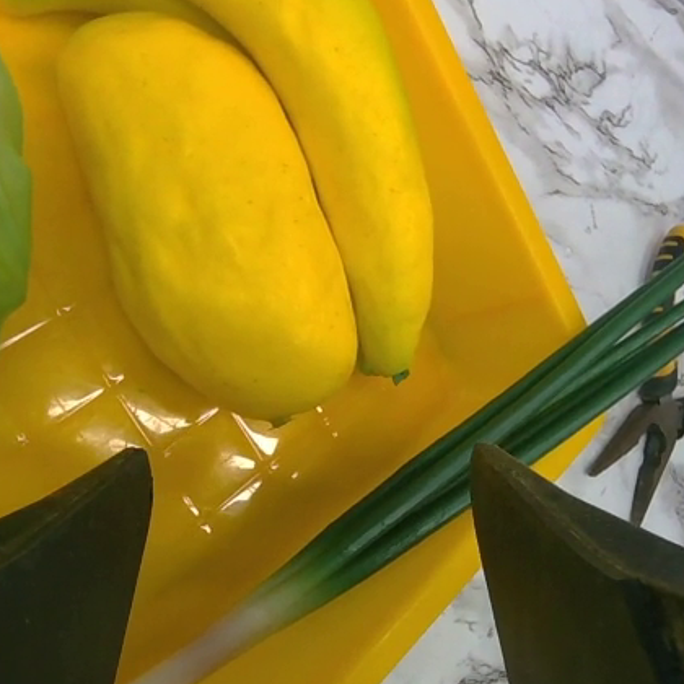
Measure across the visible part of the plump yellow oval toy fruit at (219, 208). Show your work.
Actual size ≈ 5.5 cm
Edge pixels: (109, 245), (310, 178)
Size in the image = √((310 - 109)² + (245 - 178)²) = 212 px
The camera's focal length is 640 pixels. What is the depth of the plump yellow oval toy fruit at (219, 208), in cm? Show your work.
Distance from the camera = focal length · actual size / size in the image = 640 · 5.5 / 212 = 16.6 cm
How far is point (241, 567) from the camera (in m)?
0.208
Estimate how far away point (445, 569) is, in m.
0.181
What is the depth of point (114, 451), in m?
0.192
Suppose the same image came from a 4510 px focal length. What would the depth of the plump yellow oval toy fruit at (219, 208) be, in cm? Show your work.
Distance from the camera = focal length · actual size / size in the image = 4510 · 5.5 / 212 = 117.0 cm
